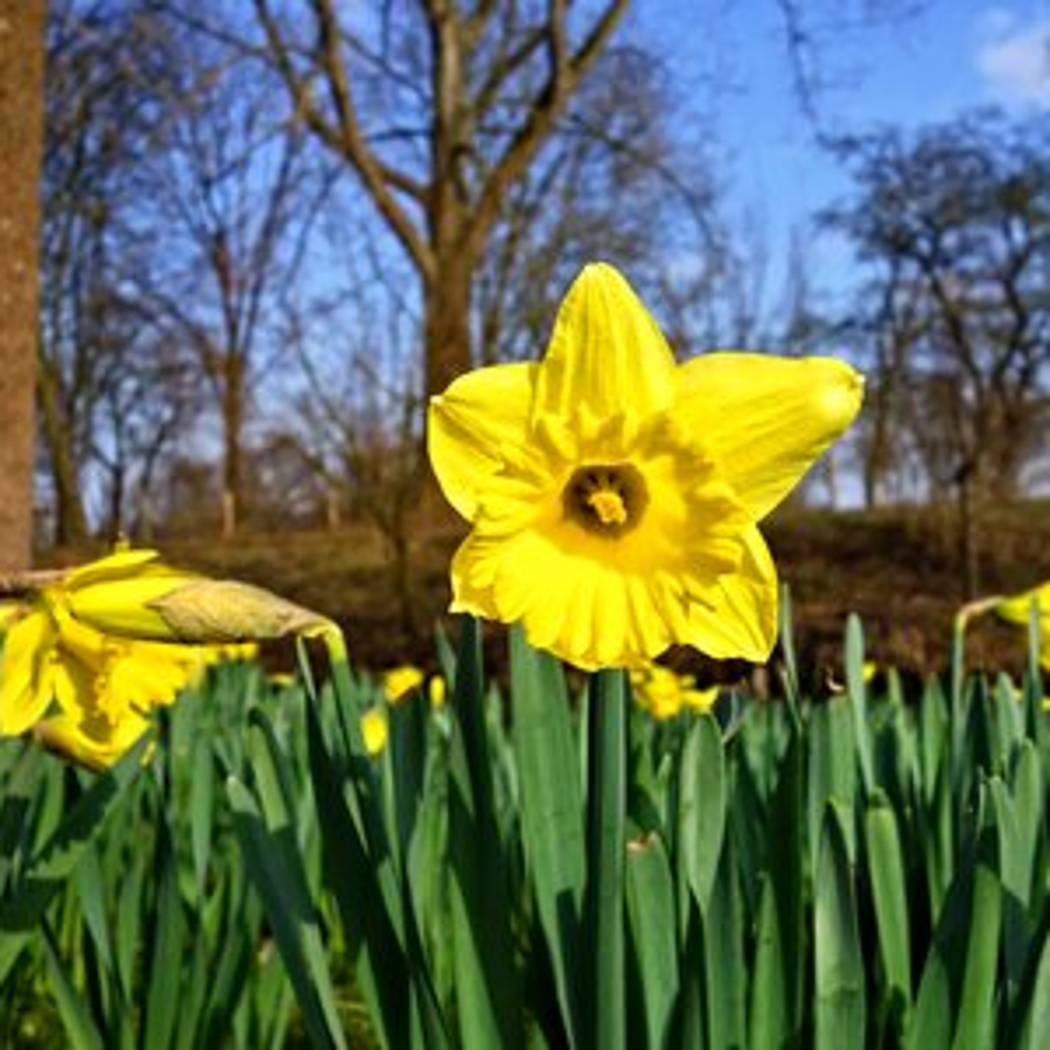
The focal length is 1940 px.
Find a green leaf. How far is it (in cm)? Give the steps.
Location: (701, 810)
Edges: (701, 911), (705, 715)
Size in pixels = √((705 - 701)² + (911 - 715)²) = 196 px
Physical size ≈ 5.0 cm
Depth = focal length × physical size / size in pixels = 1940 × 5.0 / 196 = 49.5 cm
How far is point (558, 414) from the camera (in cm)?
43.5
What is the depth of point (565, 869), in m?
0.47
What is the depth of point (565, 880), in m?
0.47
